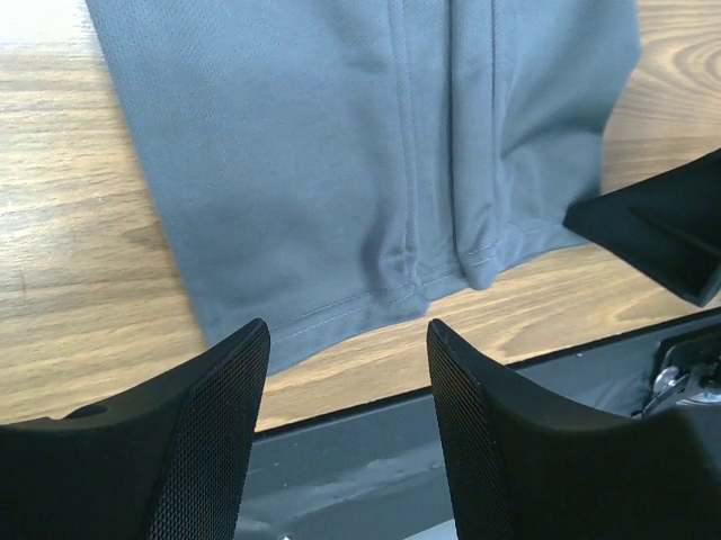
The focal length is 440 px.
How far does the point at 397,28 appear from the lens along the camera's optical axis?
0.176 metres

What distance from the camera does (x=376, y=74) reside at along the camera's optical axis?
0.181 meters

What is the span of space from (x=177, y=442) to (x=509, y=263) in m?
0.200

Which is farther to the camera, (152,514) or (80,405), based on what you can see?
(80,405)

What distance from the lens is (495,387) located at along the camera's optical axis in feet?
0.288

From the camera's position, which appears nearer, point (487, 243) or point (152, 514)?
point (152, 514)

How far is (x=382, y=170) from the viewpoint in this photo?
19.8cm

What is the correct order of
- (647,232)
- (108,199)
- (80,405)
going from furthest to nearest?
1. (647,232)
2. (80,405)
3. (108,199)

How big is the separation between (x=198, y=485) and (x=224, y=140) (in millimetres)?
124

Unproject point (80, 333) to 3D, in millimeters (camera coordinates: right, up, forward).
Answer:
(-112, -23, 172)

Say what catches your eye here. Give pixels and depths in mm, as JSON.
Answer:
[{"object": "hem", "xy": [338, 309], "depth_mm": 213}, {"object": "black rail", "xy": [383, 442], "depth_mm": 270}]

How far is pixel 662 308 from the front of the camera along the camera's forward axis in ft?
1.132

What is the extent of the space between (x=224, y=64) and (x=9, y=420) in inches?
6.39

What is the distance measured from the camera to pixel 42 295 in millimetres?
161

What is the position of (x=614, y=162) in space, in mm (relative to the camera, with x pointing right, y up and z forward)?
(149, 67, 259)

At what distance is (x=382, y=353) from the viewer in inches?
9.52

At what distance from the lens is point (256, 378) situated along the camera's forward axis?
0.132 meters

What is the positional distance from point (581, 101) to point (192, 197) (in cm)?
18.7
